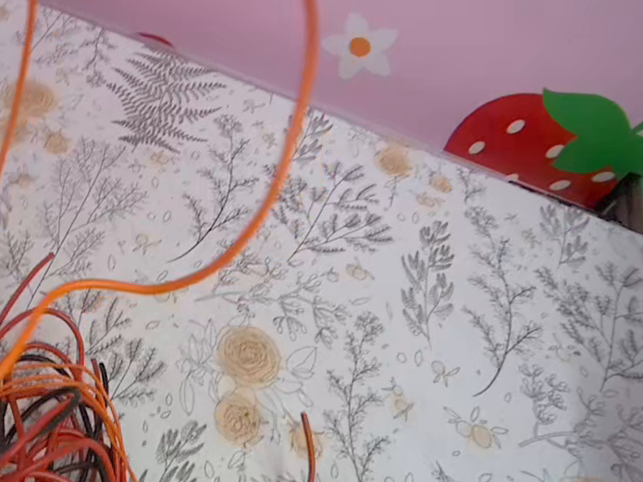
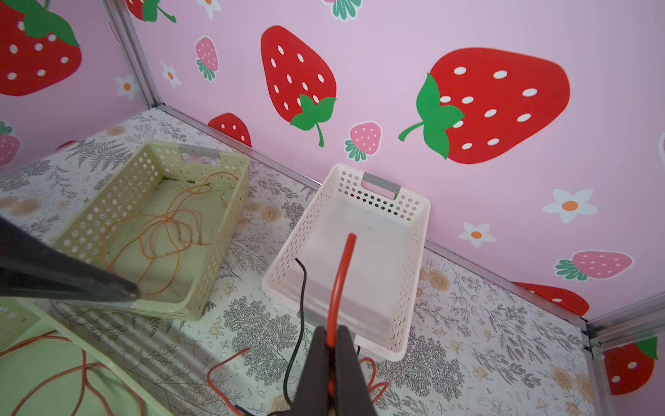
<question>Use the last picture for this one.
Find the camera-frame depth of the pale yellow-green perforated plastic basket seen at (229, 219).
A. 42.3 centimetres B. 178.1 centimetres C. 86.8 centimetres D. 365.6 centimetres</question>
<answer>A</answer>
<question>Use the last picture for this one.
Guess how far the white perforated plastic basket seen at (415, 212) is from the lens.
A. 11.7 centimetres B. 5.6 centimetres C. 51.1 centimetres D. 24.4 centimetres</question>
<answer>C</answer>
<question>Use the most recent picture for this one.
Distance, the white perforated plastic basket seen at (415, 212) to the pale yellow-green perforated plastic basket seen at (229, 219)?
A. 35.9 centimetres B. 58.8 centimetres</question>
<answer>A</answer>
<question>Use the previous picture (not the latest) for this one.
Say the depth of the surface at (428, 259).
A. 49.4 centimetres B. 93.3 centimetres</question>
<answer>A</answer>
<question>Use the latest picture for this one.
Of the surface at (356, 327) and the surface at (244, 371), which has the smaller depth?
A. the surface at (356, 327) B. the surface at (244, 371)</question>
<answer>B</answer>
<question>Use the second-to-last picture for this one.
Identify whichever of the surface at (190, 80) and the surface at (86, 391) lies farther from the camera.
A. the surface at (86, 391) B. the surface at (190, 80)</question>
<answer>B</answer>
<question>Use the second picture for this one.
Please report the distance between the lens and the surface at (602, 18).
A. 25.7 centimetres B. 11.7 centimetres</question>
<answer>A</answer>
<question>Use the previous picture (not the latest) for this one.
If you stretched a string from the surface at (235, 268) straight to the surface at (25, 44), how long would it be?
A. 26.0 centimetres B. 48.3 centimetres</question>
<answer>A</answer>
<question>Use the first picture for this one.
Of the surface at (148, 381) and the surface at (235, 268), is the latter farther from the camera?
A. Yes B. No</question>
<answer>A</answer>
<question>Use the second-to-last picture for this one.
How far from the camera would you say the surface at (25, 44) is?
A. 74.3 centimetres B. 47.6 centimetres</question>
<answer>B</answer>
